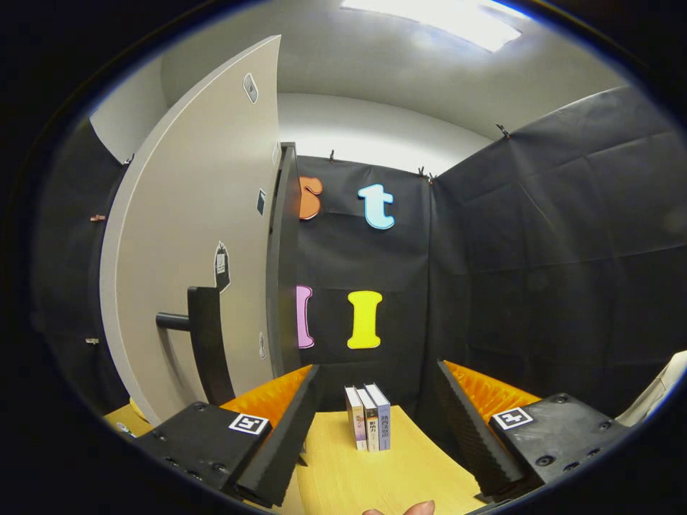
the spot at (490, 322)/the spot at (325, 141) farther from lens ... spot at (325, 141)
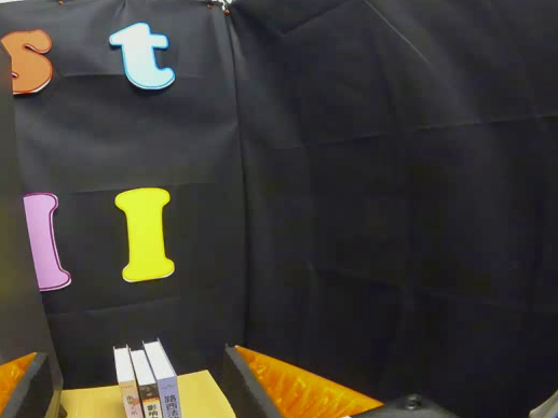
the spot at (141, 261)/the spot at (373, 121) farther from lens ... spot at (141, 261)
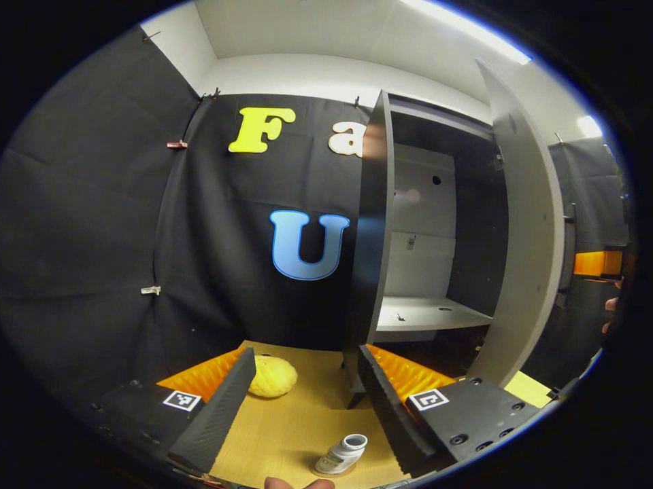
the spot at (154, 252)/the spot at (241, 119) farther from lens ... spot at (241, 119)
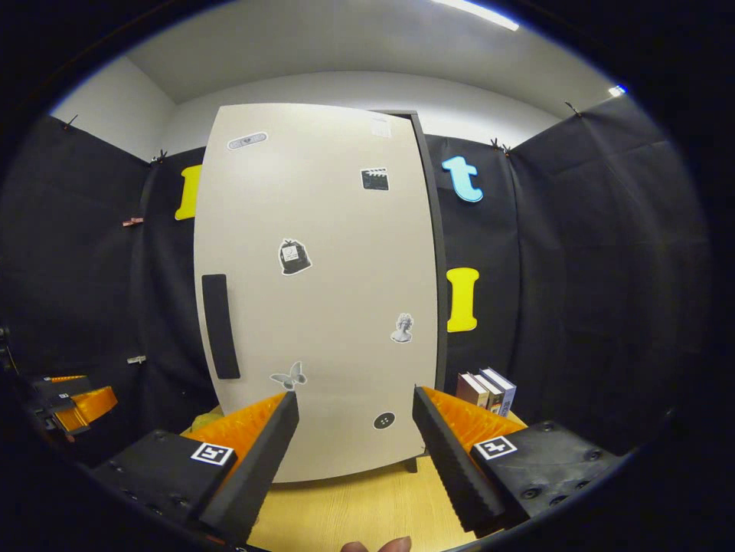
the spot at (223, 170)/the spot at (450, 137) farther from lens ... spot at (450, 137)
